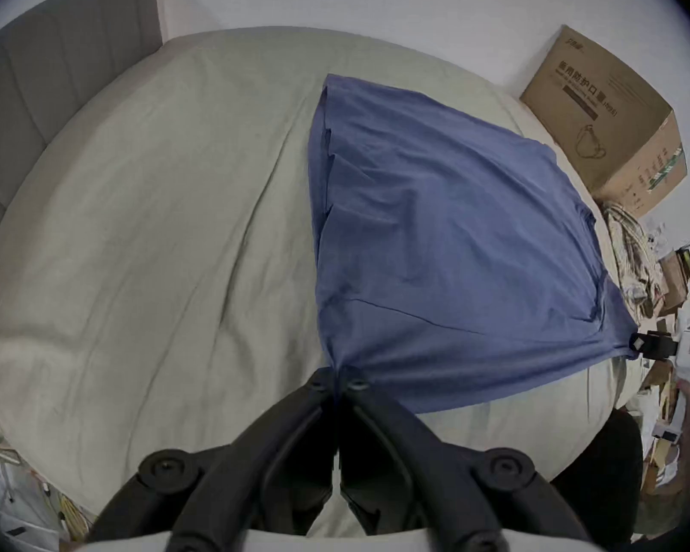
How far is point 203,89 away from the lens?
281mm

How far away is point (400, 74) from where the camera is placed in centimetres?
42.5

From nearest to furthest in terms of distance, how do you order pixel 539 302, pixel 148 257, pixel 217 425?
pixel 217 425, pixel 148 257, pixel 539 302

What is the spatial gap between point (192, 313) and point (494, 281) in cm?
29.6

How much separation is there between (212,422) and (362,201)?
0.236 m

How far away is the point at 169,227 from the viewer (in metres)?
0.183

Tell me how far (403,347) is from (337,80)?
435 mm

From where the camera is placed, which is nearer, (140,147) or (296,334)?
(296,334)

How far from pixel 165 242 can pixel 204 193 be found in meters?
0.062

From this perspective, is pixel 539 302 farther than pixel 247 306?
Yes

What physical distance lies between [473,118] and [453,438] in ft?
1.763

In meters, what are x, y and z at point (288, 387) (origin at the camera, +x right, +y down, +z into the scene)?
(-0.041, 0.081, 0.162)

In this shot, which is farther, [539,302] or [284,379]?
[539,302]

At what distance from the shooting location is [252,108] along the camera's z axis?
0.888ft

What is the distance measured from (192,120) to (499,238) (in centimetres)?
43.2

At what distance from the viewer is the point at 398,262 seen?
0.737 feet

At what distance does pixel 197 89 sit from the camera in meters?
0.279

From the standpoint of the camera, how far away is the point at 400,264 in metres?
0.224

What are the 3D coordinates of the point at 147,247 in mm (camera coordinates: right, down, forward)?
(-177, -25, 171)

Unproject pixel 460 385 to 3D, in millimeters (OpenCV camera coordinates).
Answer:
(108, 102, 198)

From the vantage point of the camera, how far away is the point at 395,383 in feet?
0.608

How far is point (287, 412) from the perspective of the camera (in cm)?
7.2

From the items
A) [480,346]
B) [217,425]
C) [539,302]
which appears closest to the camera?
[217,425]
